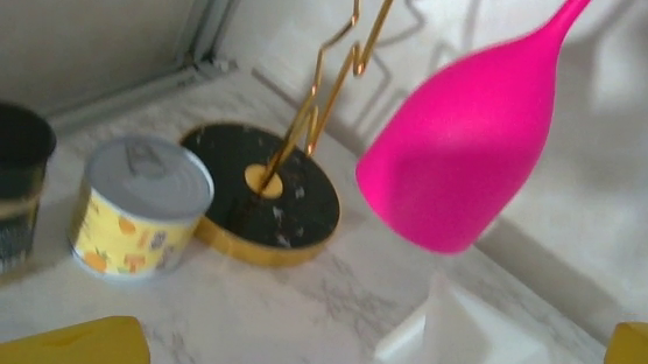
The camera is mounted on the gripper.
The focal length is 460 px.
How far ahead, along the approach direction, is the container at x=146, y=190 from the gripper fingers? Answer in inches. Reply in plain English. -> In the gripper's forward direction, the gap from the tips to the container at x=146, y=190 measures 6.7 inches.
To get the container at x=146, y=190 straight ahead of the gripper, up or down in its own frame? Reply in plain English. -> To aim directly at the container at x=146, y=190, the end effector must shift, in its own frame, down.
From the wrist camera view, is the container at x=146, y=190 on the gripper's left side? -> Yes
